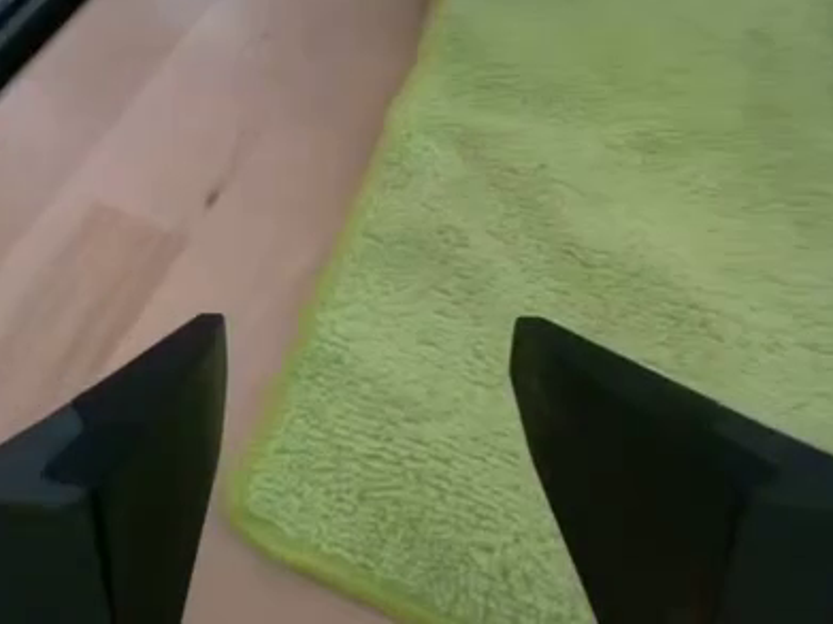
I'm teleoperating. How do I nudge the gripper in its own frame to get to the lime green towel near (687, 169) (mm)? Number only. Use signs: + is left and up and forward.
Answer:
[-96, 6, 98]
